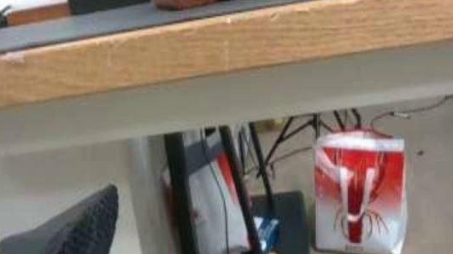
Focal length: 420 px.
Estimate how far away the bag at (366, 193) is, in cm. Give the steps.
Real span ≈ 28.6 cm
Opposite edges: (315, 193), (404, 193)
Span in the image = 404 − 315 = 89 px
Distance from the camera = focal length × real span / span in the image = 420 × 28.6 / 89 = 135.0 cm
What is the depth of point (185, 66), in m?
0.254
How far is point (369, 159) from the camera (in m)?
1.343
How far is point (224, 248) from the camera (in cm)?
127.6
